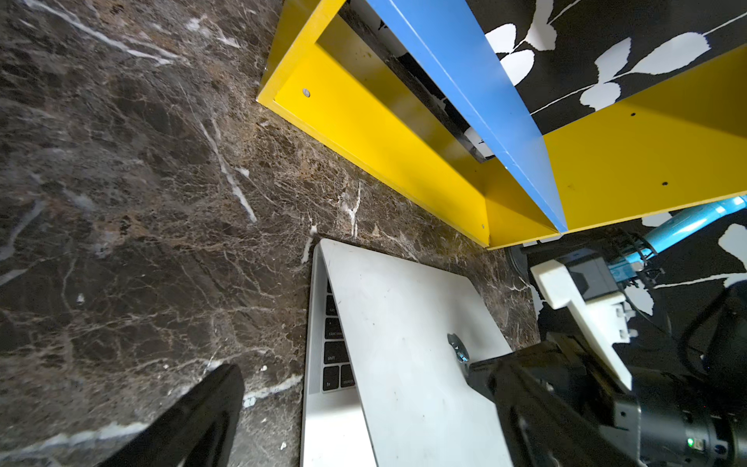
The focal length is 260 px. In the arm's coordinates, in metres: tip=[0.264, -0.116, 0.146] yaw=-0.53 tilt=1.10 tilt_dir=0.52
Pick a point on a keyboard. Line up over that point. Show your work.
Keyboard: at (335, 370)
Going straight down, the gripper lands at: (233, 364)
Error right in the picture ≈ 0.085 m
Error up in the picture ≈ -0.007 m
Picture right, in the arm's axes = (cos(yaw), sin(yaw)) = (cos(-0.53), sin(-0.53)) = (0.863, -0.506)
Picture up, in the arm's axes = (-sin(yaw), cos(yaw)) = (0.506, 0.863)
Move = error right × picture right + error up × picture up = 0.085 × (0.863, -0.506) + (-0.007) × (0.506, 0.863) = (0.070, -0.049) m
New position = tip + move = (0.264, -0.116) + (0.070, -0.049) = (0.334, -0.165) m
Length of the move = √(0.070² + (-0.049)²) = 0.085 m
Lined up to begin with (within 0.02 m)? 0.085 ≥ 0.02, so no
